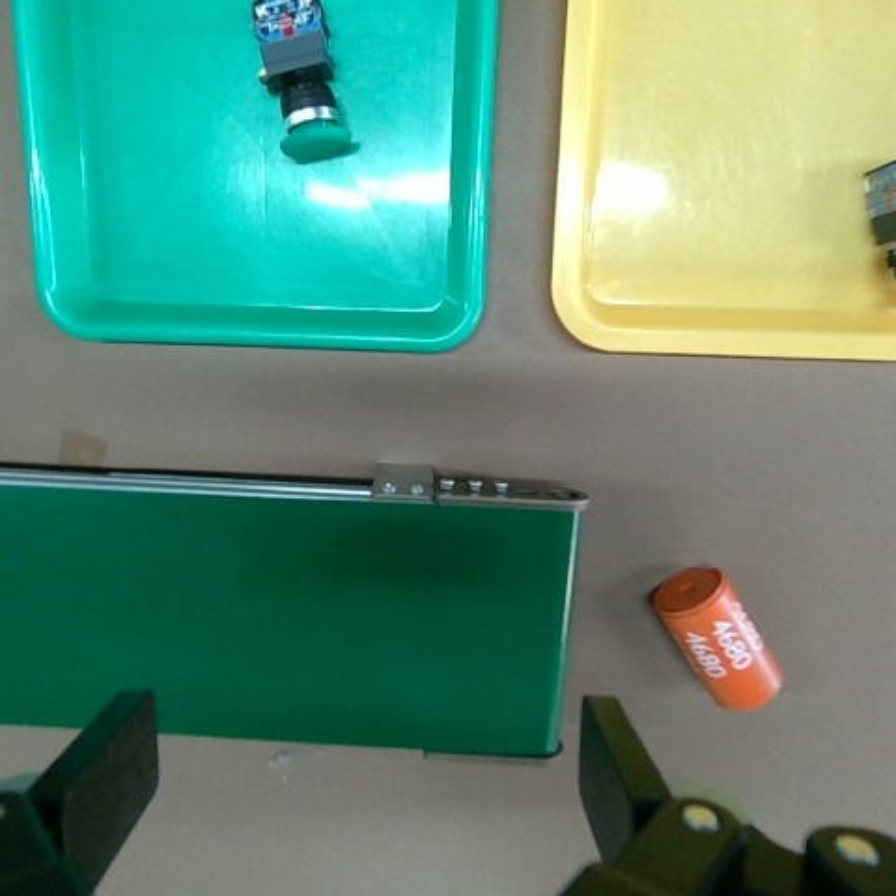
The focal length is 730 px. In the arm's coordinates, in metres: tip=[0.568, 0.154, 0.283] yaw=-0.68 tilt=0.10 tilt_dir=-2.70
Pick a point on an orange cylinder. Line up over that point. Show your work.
Orange cylinder: pixel (699, 605)
Spot straight below the gripper: (420, 452)
Offset right in the image ≈ 0.164 m
Offset up in the image ≈ -0.086 m
Image right, in the arm's axes = (cos(yaw), sin(yaw)) = (cos(-0.68), sin(-0.68)) = (0.778, -0.629)
Image up, in the arm's axes = (-sin(yaw), cos(yaw)) = (0.629, 0.778)
Move = offset right · image right + offset up · image up = 0.164 · (0.778, -0.629) + (-0.086) · (0.629, 0.778) = (0.073, -0.170) m
New position = tip + move = (0.568, 0.154) + (0.073, -0.170) = (0.641, -0.016) m
Distance to move = √(0.073² + (-0.170)²) = 0.185 m
Lined up before the move (within 0.02 m)? 0.185 ≥ 0.02, so no
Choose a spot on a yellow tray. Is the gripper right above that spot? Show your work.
Yellow tray: pixel (727, 126)
Spot straight below the gripper: (420, 452)
Offset right in the image ≈ 0.170 m
Offset up in the image ≈ 0.184 m
Image right, in the arm's axes = (cos(yaw), sin(yaw)) = (cos(-0.68), sin(-0.68)) = (0.778, -0.629)
Image up, in the arm's axes = (-sin(yaw), cos(yaw)) = (0.629, 0.778)
Move = offset right · image right + offset up · image up = 0.170 · (0.778, -0.629) + 0.184 · (0.629, 0.778) = (0.248, 0.036) m
New position = tip + move = (0.568, 0.154) + (0.248, 0.036) = (0.816, 0.190) m
Distance to move = √(0.248² + 0.036²) = 0.251 m
Lined up (within 0.02 m)? 0.251 ≥ 0.02, so no
